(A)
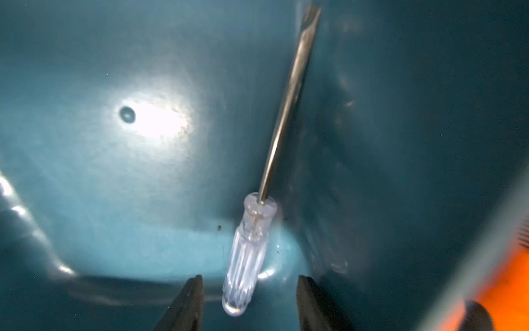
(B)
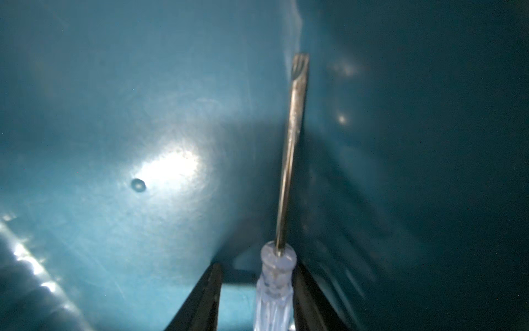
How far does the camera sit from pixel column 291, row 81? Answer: 2.5in
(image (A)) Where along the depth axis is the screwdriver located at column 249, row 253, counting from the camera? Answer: 4.2in
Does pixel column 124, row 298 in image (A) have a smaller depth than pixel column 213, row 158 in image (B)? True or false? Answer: false
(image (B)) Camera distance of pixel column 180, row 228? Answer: 3.4in
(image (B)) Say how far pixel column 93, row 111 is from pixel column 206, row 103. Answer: 1.6in
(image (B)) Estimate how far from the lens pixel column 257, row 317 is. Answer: 3.7in
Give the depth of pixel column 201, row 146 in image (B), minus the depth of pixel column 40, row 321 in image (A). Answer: -1.0in
